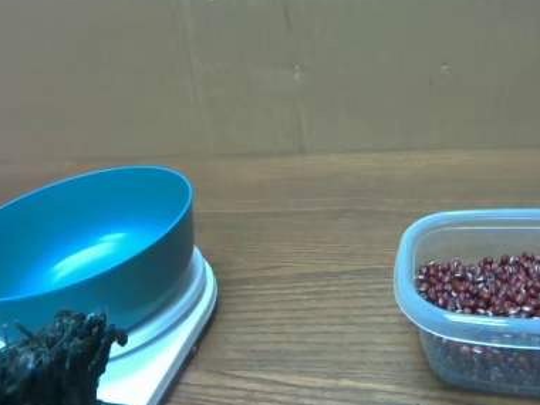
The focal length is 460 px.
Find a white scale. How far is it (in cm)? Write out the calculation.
Pixel: (147, 361)
Edges: (134, 330), (184, 362)
Size in the image = √((184 - 134)² + (362 - 330)²) = 59 px
Actual size ≈ 4.1 cm
Distance = focal length × actual size / size in the image = 460 × 4.1 / 59 = 32.0 cm
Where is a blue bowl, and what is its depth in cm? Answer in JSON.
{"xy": [80, 247], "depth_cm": 39.6}
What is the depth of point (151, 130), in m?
0.686
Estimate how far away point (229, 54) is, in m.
0.618
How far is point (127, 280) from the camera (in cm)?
28.4
